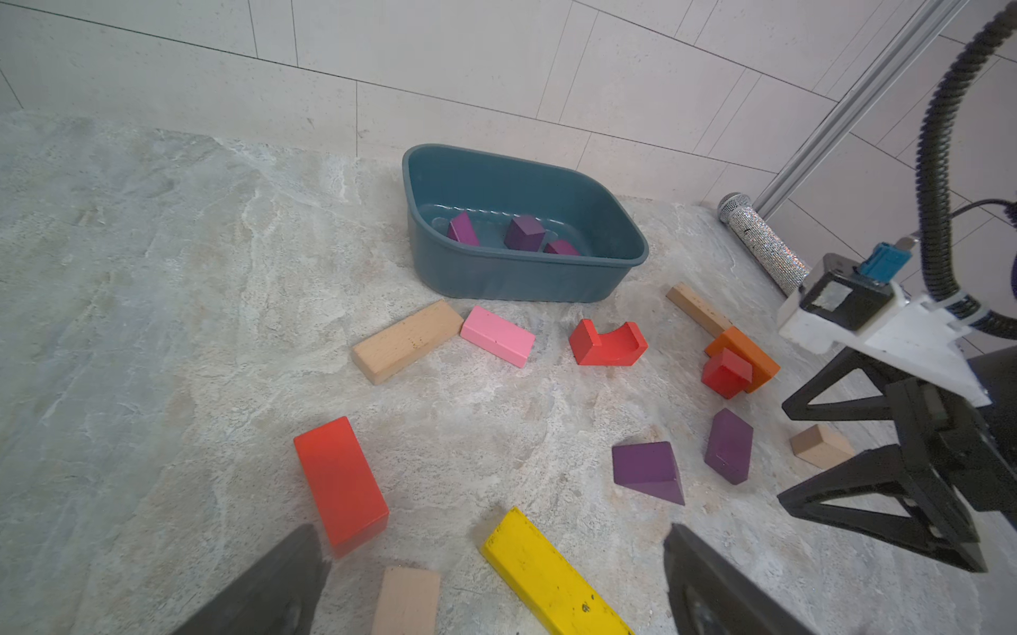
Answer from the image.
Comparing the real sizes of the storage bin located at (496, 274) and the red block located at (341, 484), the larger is the storage bin.
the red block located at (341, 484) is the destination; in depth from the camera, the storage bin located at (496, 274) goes closer
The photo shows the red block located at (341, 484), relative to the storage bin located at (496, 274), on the left.
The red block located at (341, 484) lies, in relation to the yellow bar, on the left side of it in the image.
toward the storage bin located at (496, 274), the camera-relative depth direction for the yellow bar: farther
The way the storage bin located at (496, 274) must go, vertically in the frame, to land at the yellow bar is down.
